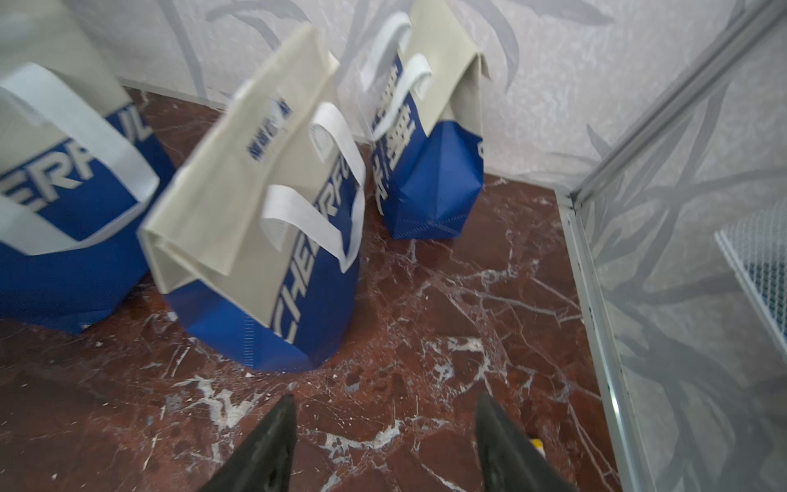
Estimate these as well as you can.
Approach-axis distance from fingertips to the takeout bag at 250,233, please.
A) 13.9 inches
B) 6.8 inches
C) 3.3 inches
C)
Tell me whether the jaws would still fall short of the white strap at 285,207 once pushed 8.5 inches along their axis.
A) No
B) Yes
A)
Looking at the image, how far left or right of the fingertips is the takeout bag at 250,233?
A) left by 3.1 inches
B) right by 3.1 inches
A)
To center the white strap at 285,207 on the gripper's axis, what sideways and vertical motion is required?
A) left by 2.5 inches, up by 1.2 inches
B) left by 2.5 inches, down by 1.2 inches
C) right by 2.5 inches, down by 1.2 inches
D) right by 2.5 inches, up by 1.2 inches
A)
